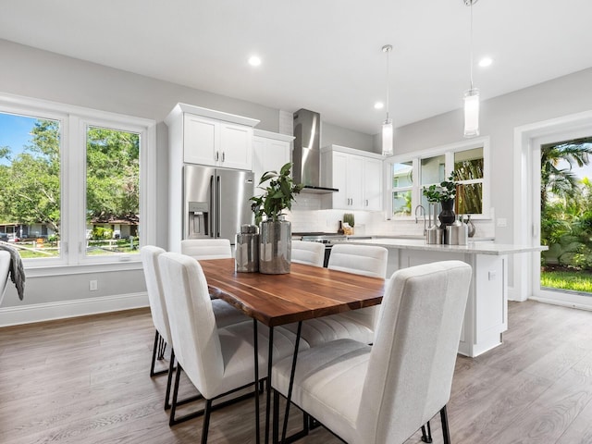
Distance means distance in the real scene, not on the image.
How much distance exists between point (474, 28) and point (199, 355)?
347 cm

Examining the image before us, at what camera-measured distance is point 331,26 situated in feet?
9.37

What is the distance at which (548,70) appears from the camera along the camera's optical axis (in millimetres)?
3637

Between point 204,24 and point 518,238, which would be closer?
point 204,24

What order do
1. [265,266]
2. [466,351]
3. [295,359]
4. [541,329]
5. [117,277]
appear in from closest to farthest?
1. [295,359]
2. [265,266]
3. [466,351]
4. [541,329]
5. [117,277]

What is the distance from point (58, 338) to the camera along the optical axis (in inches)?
108

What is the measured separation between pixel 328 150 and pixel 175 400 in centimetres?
446

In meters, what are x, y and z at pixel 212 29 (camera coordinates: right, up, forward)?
(-0.78, 1.80, 2.90)

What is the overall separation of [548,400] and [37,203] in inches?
184

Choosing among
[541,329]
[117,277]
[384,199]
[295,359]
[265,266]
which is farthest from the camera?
[384,199]

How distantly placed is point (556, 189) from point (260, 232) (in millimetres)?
4411

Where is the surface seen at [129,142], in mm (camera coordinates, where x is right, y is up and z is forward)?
(-2063, 977, 3834)

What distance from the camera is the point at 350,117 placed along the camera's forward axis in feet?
17.5

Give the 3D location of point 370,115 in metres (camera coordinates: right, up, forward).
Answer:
(1.24, 1.78, 5.17)

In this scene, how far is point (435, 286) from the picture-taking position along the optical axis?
0.84 meters

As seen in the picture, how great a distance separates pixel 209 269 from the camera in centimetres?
196

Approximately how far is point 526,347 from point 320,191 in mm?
3481

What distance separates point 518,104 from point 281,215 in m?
4.16

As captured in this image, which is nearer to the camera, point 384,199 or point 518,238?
point 518,238

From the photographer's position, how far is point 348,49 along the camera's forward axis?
10.6 feet

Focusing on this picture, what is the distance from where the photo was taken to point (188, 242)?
2.61 metres

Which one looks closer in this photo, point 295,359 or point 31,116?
point 295,359

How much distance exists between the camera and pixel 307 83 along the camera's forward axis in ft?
13.2
